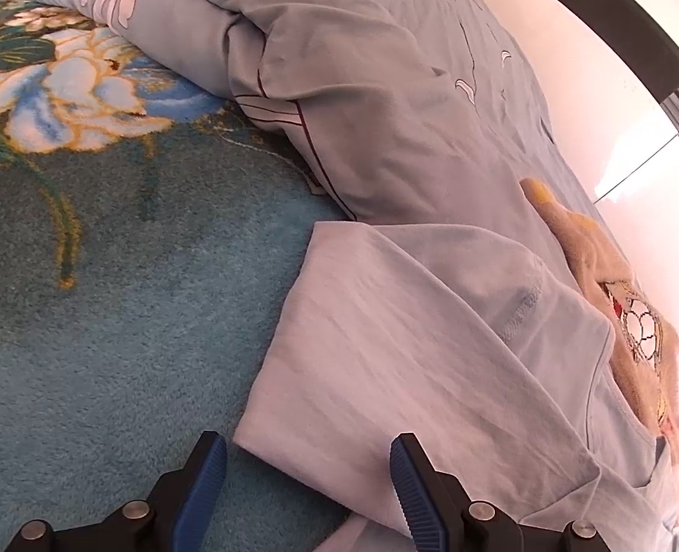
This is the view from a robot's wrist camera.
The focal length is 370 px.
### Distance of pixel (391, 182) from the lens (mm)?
~202 mm

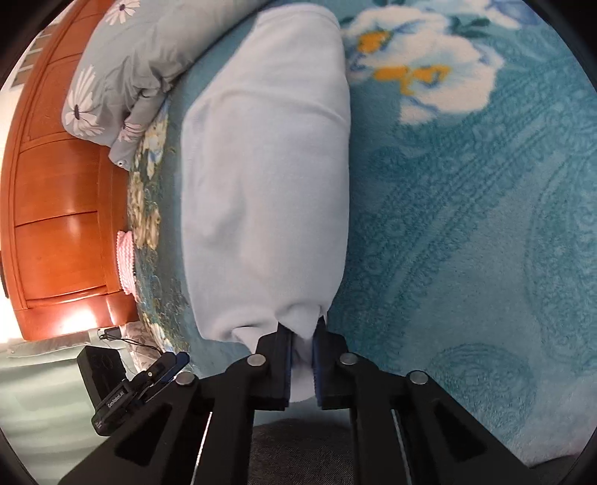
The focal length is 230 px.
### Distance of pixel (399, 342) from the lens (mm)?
~127 mm

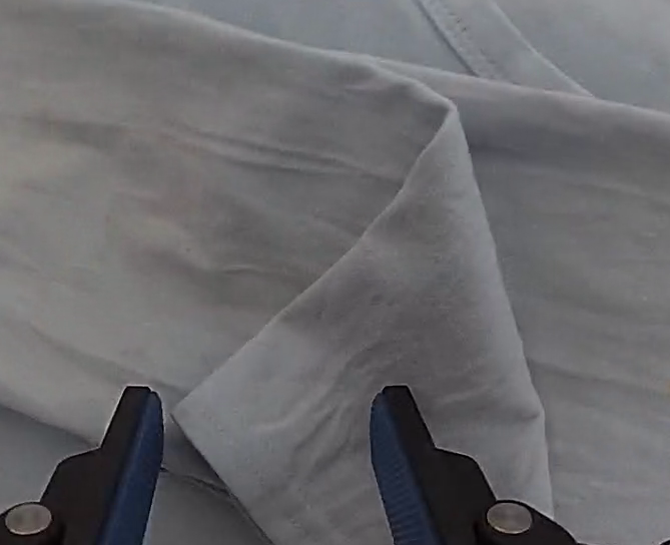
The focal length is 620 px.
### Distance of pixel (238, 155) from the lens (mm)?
~120 mm

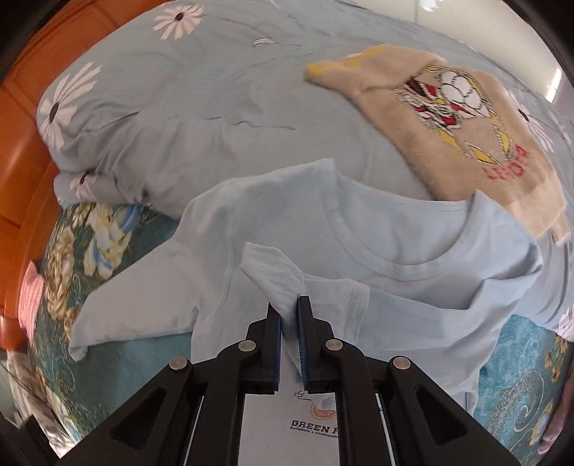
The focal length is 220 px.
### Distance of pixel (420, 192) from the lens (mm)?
~178 mm

